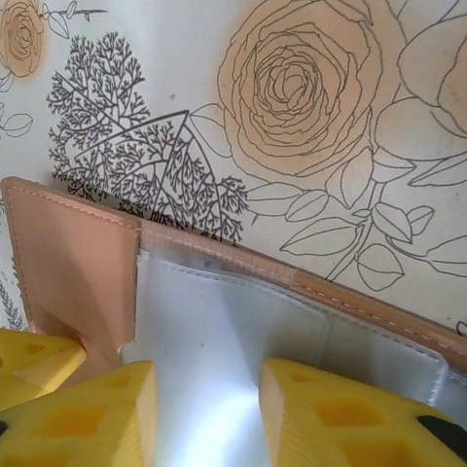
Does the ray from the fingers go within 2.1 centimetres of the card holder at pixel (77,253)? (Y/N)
N
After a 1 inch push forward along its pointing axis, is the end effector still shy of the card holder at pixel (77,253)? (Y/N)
Y
